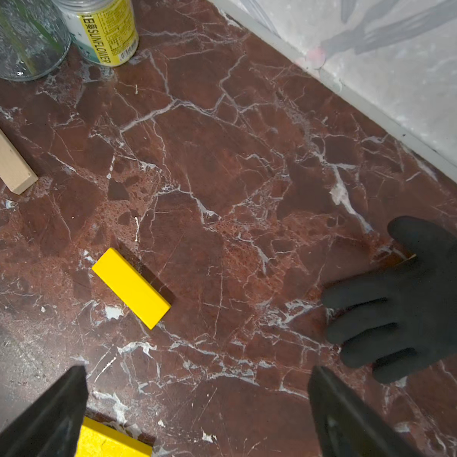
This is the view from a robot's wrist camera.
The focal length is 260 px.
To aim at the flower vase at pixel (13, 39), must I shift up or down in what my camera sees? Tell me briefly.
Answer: Up, in the camera frame.
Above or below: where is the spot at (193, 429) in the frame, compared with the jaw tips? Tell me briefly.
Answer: In the frame, the spot at (193, 429) is below the jaw tips.
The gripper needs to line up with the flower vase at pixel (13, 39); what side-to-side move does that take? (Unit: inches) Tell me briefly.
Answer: Should be 8 inches to the left.
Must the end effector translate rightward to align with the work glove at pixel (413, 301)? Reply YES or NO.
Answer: YES
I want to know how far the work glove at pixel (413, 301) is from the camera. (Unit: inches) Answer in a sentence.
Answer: The work glove at pixel (413, 301) sits about 10 inches away.
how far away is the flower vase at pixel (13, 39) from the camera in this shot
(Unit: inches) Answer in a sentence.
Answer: It's roughly 11 inches from the lens.
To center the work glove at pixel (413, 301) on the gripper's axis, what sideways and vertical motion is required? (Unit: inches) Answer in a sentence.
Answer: In the gripper frame, pointing the fingers straight at the work glove at pixel (413, 301) calls for a shift of 9 inches to the right and 4 inches down.
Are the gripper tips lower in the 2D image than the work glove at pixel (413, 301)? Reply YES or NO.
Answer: YES.
